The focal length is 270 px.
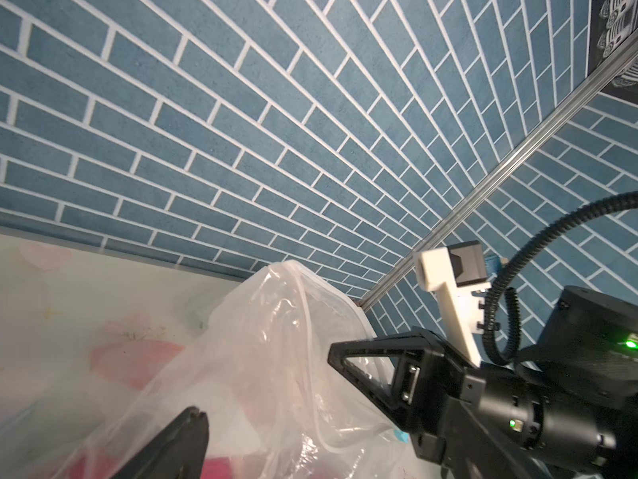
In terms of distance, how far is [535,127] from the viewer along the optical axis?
709 millimetres

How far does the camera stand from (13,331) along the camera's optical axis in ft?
1.010

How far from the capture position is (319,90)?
0.444 meters

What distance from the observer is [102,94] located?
346 mm

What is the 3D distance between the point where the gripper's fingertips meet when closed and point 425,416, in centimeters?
12.1

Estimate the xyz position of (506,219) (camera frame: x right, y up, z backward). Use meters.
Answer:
(0.506, 0.048, -0.712)

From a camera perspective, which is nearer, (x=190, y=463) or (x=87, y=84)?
(x=190, y=463)

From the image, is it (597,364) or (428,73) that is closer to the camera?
(597,364)

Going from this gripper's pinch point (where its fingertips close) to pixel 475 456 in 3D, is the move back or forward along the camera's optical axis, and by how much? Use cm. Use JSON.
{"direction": "back", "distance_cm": 2.2}

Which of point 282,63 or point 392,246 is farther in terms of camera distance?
point 392,246

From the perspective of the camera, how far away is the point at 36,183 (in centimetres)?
37.5

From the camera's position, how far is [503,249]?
27.53 inches

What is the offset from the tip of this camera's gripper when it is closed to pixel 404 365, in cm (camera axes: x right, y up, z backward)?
(5.9, -3.0, -9.6)

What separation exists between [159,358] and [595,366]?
471 millimetres

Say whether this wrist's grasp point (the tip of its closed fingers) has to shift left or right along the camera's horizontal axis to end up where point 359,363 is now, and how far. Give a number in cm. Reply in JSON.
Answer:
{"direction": "right", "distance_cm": 3.1}

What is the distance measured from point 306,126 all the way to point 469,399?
1.421 ft

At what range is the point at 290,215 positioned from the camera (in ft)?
1.930

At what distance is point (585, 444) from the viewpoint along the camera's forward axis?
0.510 ft

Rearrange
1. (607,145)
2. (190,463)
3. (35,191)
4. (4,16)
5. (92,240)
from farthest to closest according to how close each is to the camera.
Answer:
(607,145) > (92,240) > (35,191) > (4,16) > (190,463)

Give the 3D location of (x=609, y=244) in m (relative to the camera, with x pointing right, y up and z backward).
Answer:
(0.627, -0.010, -0.558)

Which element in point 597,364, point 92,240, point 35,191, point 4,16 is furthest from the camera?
point 92,240

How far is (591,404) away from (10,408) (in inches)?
19.56

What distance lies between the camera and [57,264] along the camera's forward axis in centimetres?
38.9

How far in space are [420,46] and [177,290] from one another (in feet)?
1.881

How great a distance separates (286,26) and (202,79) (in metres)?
0.131

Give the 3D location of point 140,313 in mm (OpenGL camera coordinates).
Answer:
(-274, -108, -414)

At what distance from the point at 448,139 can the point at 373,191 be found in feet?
0.666
